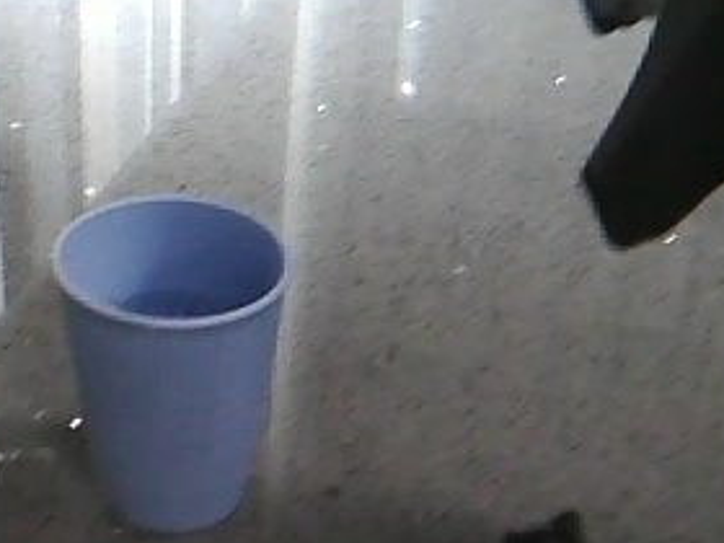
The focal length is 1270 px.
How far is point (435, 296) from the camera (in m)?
0.626
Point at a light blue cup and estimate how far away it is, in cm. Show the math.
Location: (169, 280)
Edges: (157, 197), (218, 520)
Apparent span = √((218 - 157)² + (520 - 197)²) = 329 px
True span ≈ 12.5 cm
Depth = focal length · true span / apparent span = 1270 · 12.5 / 329 = 48.3 cm
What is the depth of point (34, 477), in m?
0.509
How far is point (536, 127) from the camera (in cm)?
78.2
